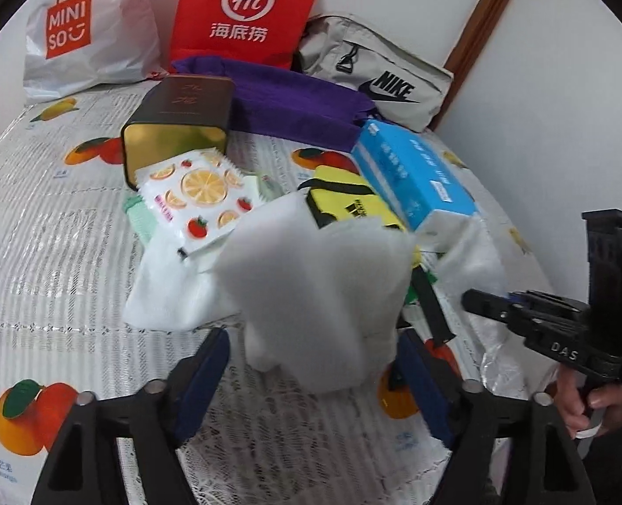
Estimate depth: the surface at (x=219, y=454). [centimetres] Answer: Somewhere near 9.8 centimetres.
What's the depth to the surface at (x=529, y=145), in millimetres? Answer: Around 468 millimetres.
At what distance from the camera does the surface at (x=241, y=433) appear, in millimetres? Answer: Maybe 109 millimetres.
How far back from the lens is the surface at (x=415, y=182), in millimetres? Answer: Its depth is about 222 millimetres.
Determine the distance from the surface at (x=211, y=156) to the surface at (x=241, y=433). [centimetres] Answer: Somewhere around 16.6 centimetres.
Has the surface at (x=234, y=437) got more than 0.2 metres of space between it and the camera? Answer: no
